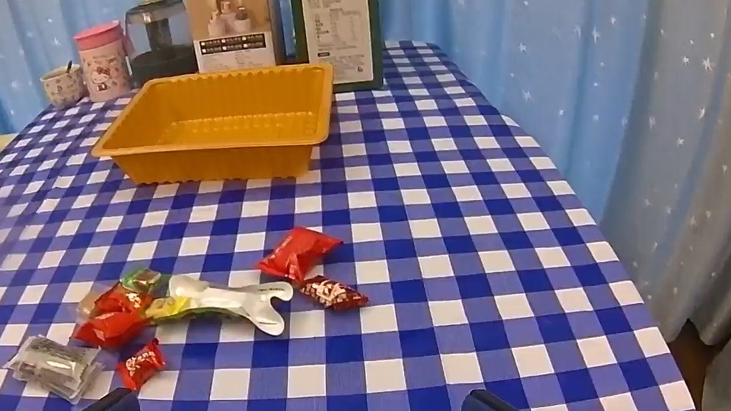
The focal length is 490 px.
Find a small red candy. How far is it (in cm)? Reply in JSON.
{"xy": [303, 246], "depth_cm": 41.3}
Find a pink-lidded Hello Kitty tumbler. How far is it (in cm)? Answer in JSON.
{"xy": [102, 44], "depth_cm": 76.7}
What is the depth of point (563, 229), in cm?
42.8
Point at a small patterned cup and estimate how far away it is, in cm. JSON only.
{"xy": [66, 89], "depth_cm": 82.3}
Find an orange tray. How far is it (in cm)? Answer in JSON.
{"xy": [237, 124], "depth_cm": 64.6}
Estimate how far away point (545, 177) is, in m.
0.50
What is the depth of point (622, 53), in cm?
81.0
